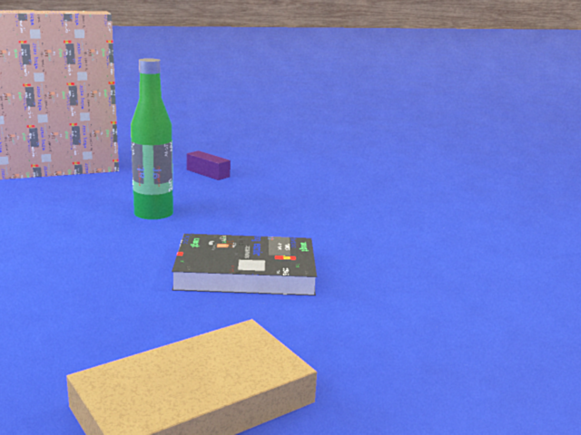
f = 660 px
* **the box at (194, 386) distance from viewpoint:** 54.8 cm
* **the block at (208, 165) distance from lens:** 117.4 cm
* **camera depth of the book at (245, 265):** 79.1 cm
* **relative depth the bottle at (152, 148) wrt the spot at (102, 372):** 38.1 cm
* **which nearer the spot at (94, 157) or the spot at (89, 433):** The spot at (89, 433)
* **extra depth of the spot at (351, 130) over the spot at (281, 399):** 100.6 cm
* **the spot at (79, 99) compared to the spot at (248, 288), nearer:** The spot at (248, 288)
